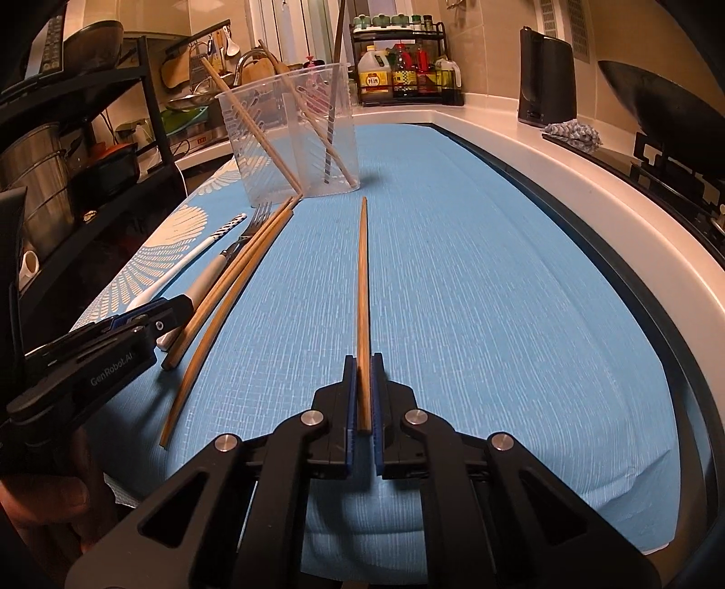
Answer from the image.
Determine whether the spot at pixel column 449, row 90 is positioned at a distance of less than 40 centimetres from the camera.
no

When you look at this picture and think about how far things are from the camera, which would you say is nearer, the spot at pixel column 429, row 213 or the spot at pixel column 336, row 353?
the spot at pixel column 336, row 353

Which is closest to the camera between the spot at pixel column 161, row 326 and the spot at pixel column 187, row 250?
the spot at pixel column 161, row 326

